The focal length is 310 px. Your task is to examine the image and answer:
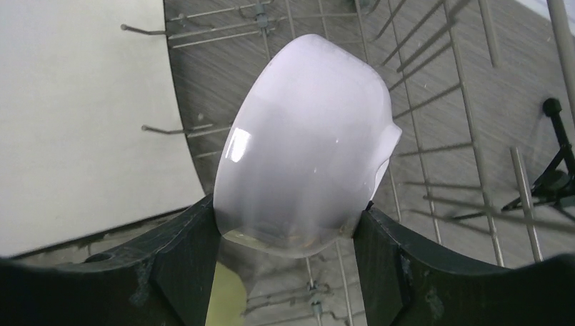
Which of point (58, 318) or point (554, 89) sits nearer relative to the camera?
point (58, 318)

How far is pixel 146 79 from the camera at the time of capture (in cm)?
29.9

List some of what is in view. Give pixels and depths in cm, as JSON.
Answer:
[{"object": "white bowl", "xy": [303, 136], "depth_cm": 11.0}]

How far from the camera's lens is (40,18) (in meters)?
0.296

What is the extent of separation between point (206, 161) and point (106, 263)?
0.948 ft

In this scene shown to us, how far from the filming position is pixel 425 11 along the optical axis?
0.360 metres

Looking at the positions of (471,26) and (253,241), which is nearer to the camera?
(253,241)

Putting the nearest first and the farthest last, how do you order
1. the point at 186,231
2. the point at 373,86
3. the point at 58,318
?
the point at 58,318 → the point at 186,231 → the point at 373,86

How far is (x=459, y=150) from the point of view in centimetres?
35.9

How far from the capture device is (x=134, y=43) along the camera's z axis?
0.298 metres

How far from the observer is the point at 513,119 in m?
0.361

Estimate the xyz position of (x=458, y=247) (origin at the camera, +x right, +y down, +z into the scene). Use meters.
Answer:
(0.202, 0.099, 0.357)

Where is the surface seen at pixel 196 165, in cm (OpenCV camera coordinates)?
(-10.1, 0.3, 34.7)

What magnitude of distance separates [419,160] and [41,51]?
406mm

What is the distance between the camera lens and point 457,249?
357 millimetres

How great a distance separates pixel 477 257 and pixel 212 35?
402 mm

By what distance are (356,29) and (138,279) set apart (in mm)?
356

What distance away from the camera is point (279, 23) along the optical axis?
0.346m
